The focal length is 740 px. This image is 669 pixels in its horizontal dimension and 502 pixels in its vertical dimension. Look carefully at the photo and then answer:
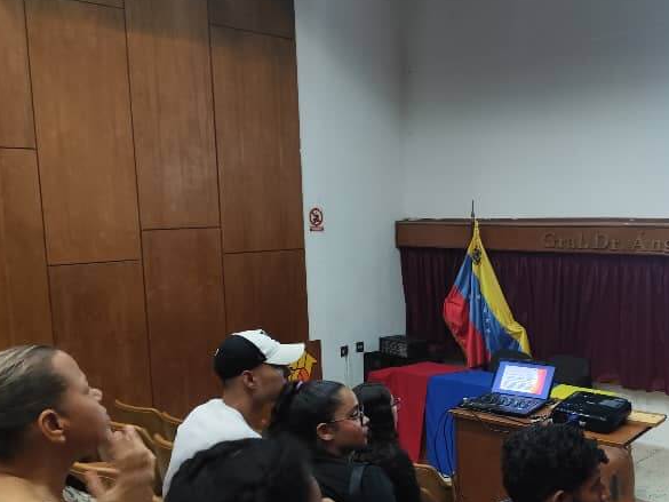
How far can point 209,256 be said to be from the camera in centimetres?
519

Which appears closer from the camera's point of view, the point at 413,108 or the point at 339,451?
the point at 339,451

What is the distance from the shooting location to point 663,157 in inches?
187

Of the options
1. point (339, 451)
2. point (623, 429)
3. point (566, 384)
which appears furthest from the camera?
point (566, 384)

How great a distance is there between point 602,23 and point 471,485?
3.31 m

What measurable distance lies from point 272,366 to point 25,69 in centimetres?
283

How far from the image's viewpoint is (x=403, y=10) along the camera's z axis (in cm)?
643

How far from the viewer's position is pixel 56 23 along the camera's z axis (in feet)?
14.9

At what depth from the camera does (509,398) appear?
3.53 meters

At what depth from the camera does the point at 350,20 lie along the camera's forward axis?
6074 millimetres

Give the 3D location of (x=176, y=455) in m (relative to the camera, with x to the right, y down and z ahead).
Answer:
(-0.45, 0.59, 2.14)

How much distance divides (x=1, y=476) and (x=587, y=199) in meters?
4.60

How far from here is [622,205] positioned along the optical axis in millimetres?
4986

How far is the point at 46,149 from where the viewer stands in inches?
177

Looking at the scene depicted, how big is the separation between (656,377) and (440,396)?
147cm

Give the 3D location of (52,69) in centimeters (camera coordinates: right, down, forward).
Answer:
(-157, -101, 453)

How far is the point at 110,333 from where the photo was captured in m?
4.72

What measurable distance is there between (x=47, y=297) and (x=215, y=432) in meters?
2.76

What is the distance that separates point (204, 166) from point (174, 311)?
991 millimetres

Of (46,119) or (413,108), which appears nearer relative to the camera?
(46,119)

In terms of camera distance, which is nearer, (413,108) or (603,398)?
(603,398)

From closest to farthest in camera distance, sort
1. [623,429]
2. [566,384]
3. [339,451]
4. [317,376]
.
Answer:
[339,451]
[623,429]
[566,384]
[317,376]

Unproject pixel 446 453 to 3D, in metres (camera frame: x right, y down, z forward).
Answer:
(0.74, 1.35, 4.78)
